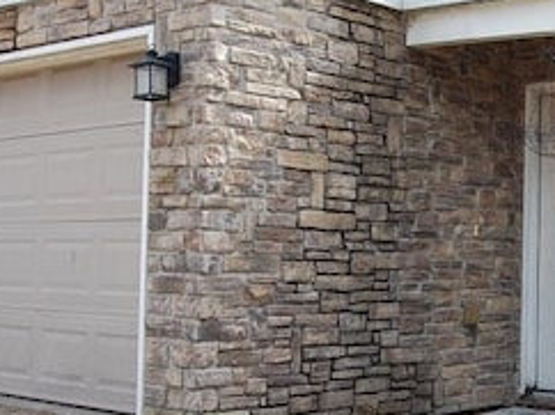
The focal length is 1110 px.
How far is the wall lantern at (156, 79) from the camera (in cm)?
623.4
